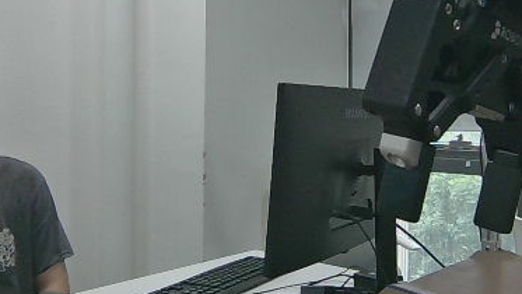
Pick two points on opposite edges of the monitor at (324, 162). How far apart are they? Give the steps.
True span ≈ 31.7 cm
Opposite edges: (318, 261), (330, 87)
Span in pixels = √((330 − 318)² + (261 − 87)²) = 174 px
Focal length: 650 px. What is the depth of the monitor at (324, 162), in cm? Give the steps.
Depth = focal length × true span ÷ span in pixels = 650 × 31.7 ÷ 174 = 118.4 cm
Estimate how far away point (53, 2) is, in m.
2.55
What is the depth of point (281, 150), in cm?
104.9
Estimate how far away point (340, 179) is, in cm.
122.7
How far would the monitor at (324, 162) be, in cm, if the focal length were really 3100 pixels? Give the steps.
Depth = focal length × true span ÷ span in pixels = 3100 × 31.7 ÷ 174 = 564.8 cm
